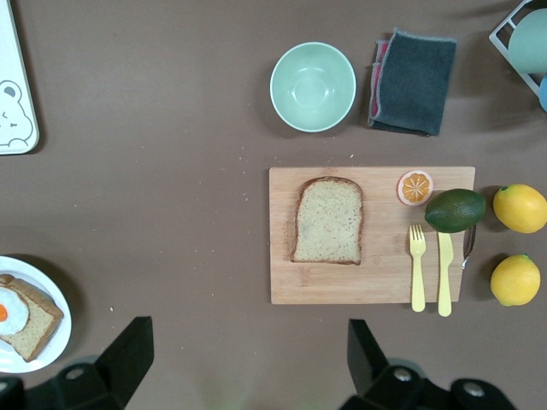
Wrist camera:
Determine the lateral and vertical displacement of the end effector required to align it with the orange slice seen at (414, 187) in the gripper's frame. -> 23.6 centimetres right, 4.8 centimetres up
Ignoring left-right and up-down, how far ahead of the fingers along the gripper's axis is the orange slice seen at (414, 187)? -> 36.7 centimetres
